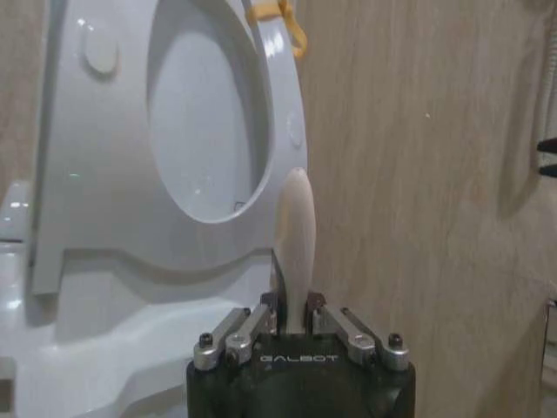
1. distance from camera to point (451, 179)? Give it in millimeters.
624 millimeters
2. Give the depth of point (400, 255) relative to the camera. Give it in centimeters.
69.3 centimeters
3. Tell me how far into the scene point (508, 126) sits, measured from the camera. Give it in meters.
0.555 meters
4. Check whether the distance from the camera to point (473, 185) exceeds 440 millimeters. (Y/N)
Y
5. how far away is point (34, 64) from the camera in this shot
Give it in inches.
21.0 inches
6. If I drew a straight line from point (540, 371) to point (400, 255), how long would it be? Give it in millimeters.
292 millimeters
